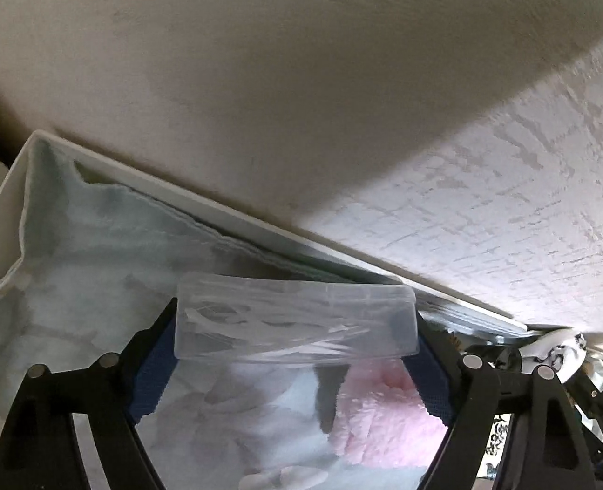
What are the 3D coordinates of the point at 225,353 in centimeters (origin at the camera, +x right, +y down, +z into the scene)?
(-2.5, 3.6, 8.7)

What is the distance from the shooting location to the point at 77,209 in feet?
0.375

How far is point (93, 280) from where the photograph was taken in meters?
0.113

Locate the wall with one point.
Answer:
(339, 81)

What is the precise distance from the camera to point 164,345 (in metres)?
0.087

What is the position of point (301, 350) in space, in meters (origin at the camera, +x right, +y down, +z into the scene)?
(0.000, 0.035, 0.091)

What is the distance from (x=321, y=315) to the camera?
96 millimetres

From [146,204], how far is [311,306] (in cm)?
9.0

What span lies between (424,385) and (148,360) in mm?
93

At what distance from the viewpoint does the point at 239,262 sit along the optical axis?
13.3 cm

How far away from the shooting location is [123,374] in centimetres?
6.8

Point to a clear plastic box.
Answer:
(296,320)

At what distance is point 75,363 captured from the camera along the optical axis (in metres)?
0.097

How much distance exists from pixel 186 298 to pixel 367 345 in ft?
0.212

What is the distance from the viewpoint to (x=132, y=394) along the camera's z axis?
6.4 cm

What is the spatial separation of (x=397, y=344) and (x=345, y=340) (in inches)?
0.78
